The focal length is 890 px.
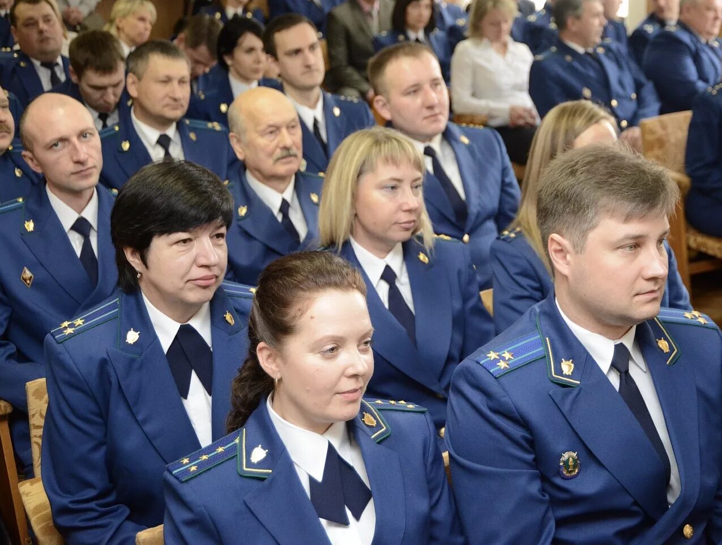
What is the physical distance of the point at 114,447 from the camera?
190cm

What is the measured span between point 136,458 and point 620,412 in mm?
1010

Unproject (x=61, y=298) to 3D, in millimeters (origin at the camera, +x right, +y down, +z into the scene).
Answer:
(-883, 76, 2619)

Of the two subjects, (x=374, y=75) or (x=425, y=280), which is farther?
(x=374, y=75)

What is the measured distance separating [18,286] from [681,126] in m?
3.09

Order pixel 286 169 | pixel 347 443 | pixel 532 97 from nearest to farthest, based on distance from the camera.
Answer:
pixel 347 443 → pixel 286 169 → pixel 532 97

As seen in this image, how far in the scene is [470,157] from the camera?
3275mm

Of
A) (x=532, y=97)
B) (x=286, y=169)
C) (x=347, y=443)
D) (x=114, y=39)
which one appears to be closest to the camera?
(x=347, y=443)

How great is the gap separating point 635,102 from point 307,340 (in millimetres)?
4543

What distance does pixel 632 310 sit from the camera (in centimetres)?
157

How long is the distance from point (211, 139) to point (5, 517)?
6.23 feet

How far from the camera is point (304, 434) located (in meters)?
1.53

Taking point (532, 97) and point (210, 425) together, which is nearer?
point (210, 425)

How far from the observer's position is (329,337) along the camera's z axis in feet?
4.92

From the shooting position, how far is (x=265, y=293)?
1.60 metres

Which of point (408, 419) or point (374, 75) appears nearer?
point (408, 419)

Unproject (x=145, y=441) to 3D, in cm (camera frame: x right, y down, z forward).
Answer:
(-46, 37, 192)

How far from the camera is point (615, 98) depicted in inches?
211

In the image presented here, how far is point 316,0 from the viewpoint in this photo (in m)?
6.46

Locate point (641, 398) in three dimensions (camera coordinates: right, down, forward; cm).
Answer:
(52, 23, 164)

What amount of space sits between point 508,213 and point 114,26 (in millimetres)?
3153

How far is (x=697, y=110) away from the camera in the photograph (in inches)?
160

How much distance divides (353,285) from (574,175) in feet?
1.50
